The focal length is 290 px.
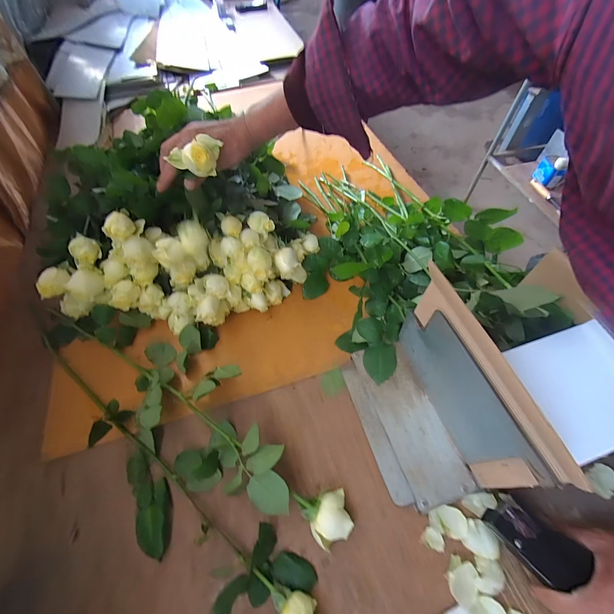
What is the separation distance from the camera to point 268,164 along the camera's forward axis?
2.262ft

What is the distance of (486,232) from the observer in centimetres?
47.1

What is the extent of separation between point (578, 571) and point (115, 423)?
591mm

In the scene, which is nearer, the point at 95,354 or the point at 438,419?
the point at 438,419

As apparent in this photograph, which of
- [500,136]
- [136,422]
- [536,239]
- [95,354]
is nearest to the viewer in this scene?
[136,422]

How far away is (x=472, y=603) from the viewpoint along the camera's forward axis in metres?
0.324

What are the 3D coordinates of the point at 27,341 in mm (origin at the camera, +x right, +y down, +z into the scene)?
(-515, 63, 542)

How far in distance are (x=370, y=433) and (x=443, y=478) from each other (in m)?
0.100

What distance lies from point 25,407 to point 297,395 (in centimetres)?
45.1

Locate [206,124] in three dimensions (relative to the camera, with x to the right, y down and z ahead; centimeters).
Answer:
(-13.5, -24.6, 39.8)

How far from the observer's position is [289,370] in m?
0.483

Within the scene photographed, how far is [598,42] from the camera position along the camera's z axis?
17.0 centimetres

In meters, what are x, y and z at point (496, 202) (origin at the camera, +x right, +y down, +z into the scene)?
(1.179, -0.649, 1.831)

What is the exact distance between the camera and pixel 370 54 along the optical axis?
327mm

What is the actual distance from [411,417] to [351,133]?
402 mm

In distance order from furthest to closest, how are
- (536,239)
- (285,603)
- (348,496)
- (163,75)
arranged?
(536,239) → (163,75) → (348,496) → (285,603)

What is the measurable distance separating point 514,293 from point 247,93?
102.1cm

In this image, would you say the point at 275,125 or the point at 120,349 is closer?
the point at 275,125

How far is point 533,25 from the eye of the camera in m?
0.203

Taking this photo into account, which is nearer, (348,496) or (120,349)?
(348,496)

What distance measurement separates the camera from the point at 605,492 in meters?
0.375

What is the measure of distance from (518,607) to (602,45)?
509 mm

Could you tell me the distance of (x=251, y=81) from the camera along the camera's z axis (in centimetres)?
97.8
